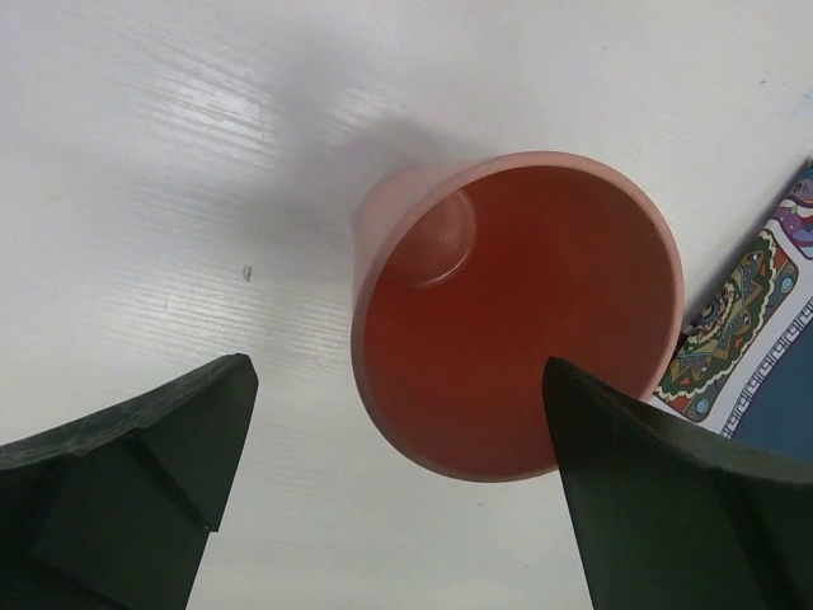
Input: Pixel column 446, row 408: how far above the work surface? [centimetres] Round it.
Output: 10 cm.
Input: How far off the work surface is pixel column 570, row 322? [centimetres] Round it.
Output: 9 cm.
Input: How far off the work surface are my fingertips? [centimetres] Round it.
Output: 10 cm.
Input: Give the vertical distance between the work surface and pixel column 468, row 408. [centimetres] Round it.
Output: 10 cm.
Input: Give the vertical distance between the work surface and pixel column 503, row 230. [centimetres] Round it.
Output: 3 cm.
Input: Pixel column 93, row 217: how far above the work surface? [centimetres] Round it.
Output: 0 cm.
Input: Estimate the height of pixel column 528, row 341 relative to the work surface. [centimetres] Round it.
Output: 8 cm.
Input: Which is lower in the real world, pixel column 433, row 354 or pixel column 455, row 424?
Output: Pixel column 433, row 354.
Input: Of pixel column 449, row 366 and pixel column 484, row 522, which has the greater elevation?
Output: Pixel column 449, row 366.
